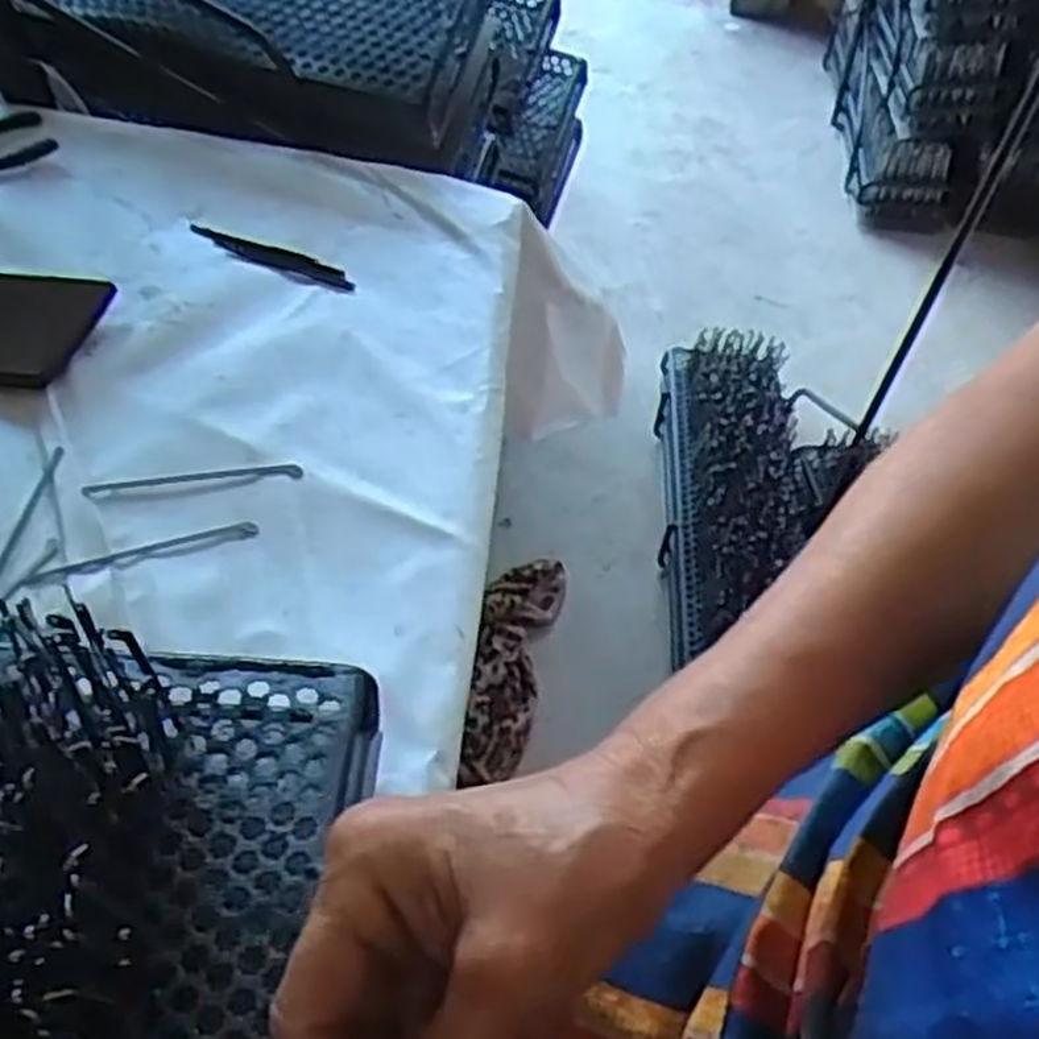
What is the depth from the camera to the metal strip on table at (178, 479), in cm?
54.6
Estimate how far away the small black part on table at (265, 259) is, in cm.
67.8
